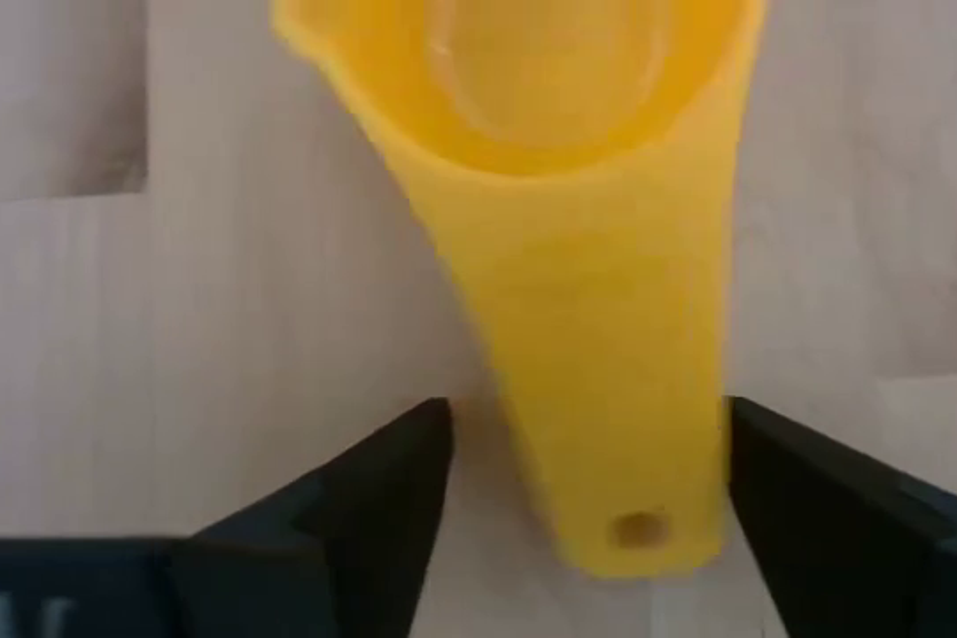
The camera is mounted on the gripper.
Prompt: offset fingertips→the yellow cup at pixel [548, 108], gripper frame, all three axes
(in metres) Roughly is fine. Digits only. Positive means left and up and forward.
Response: [0.01, 0.06, 0.01]

